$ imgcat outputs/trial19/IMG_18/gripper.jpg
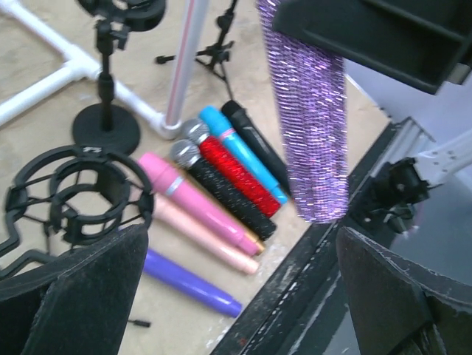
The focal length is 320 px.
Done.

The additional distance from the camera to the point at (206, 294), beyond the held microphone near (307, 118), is 312 millimeters.
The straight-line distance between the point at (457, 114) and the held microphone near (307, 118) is 798 millimeters.
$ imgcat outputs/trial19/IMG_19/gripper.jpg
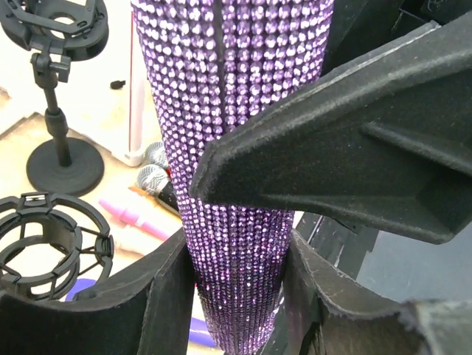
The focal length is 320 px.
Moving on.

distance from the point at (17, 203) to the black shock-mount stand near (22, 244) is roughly 30 millimeters
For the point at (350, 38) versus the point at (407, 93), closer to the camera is the point at (407, 93).
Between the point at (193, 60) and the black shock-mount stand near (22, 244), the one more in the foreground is the point at (193, 60).
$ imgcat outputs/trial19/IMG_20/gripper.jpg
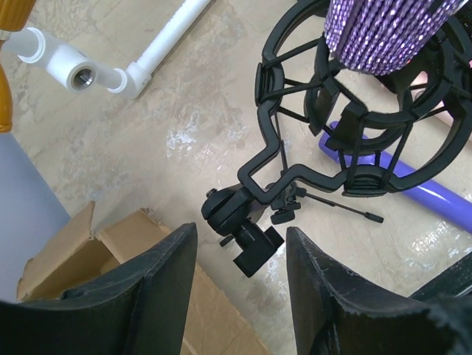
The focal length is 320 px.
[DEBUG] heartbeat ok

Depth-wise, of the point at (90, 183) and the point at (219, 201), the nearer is the point at (219, 201).
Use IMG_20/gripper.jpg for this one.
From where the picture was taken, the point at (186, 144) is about 464 millimeters away.
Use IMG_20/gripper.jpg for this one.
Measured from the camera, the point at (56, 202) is 526 millimeters away.
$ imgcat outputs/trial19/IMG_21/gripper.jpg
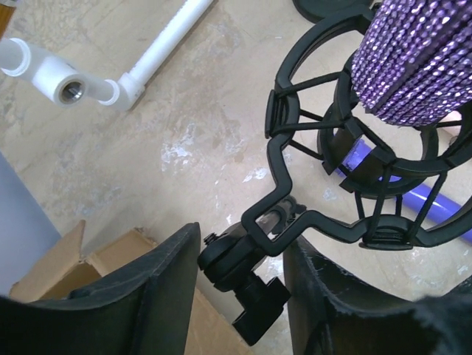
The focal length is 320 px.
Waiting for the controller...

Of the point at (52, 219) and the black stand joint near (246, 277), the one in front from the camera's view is the black stand joint near (246, 277).
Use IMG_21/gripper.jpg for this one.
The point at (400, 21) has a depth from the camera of 75 millimeters.
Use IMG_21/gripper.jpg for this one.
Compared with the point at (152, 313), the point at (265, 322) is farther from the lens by 29 millimeters.
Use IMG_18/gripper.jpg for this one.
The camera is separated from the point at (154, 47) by 680 millimeters.
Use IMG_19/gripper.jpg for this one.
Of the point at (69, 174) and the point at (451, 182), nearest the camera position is the point at (451, 182).
